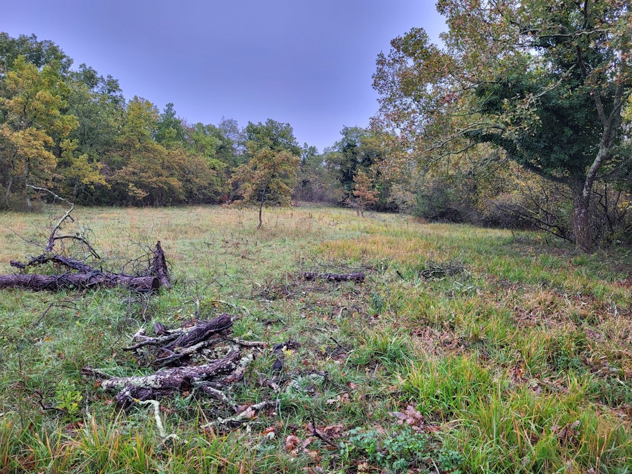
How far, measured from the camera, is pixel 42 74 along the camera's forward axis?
1636 centimetres

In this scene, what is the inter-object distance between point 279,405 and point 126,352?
182 centimetres

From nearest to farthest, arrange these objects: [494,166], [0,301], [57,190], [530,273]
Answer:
[0,301]
[530,273]
[494,166]
[57,190]

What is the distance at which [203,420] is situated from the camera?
220cm

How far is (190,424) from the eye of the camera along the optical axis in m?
2.08

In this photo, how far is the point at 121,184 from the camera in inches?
969

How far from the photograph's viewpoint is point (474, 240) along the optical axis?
37.1 feet

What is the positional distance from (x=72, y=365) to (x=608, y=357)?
212 inches

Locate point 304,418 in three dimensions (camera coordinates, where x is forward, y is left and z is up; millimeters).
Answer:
(2275, 96, -1476)

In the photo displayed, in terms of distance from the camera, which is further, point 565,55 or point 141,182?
point 141,182

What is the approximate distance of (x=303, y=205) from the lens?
1471 inches

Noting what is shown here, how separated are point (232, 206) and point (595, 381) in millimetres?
13951

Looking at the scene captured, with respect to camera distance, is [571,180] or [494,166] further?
[494,166]

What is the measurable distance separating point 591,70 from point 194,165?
28.8m

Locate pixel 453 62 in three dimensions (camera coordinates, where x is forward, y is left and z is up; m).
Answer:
(7.38, -3.62, 4.59)

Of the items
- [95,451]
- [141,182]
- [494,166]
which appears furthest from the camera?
[141,182]

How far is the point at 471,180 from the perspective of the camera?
11.6m

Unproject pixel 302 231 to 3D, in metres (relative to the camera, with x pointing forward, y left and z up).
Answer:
(12.64, 0.61, 0.25)

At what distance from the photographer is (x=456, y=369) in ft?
8.52

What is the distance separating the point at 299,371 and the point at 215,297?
2.45 metres

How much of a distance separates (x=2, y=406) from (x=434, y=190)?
22221mm

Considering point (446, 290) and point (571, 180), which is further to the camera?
point (571, 180)

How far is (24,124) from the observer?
15.3 m
